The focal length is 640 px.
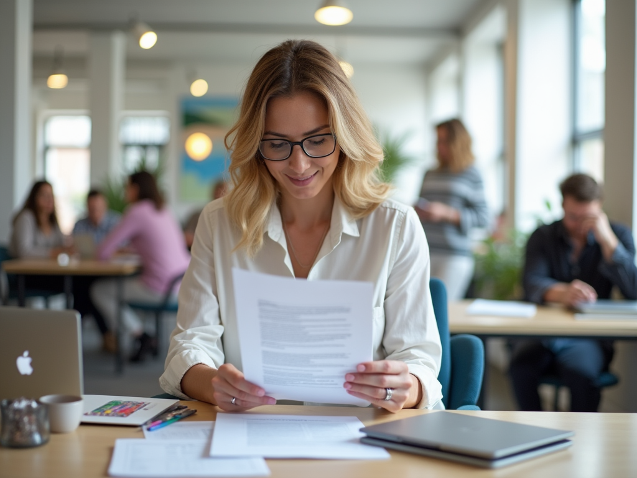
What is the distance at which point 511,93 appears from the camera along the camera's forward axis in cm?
584

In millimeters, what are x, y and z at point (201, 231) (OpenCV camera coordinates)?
(-300, -20, 1654)

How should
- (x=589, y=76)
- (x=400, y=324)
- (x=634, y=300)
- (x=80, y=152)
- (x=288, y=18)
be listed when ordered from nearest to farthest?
(x=400, y=324) < (x=634, y=300) < (x=589, y=76) < (x=288, y=18) < (x=80, y=152)

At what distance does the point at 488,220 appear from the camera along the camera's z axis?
4293 mm

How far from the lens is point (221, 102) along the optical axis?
422 inches

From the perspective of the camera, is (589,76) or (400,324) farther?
(589,76)

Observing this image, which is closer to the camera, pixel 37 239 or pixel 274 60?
pixel 274 60

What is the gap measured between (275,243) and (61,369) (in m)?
0.64

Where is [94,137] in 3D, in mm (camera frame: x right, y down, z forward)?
(-3000, -1356, 8633)

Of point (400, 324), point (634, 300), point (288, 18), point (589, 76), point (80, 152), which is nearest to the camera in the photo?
point (400, 324)

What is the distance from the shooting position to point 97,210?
6352mm

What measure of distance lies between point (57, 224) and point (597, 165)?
15.1 feet

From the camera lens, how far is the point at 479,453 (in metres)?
1.02

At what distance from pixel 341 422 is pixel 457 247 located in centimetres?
305

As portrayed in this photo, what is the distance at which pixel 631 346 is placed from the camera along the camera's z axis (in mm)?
3369

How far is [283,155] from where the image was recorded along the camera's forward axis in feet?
5.15

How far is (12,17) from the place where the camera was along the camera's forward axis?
5.92 meters

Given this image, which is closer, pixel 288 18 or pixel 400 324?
pixel 400 324

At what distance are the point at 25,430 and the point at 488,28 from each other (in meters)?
7.41

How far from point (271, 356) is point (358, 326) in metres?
0.17

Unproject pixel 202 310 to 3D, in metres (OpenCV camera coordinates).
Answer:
(-0.28, 0.17, 1.57)

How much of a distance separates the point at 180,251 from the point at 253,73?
12.5 feet

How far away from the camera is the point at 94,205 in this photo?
6.31m
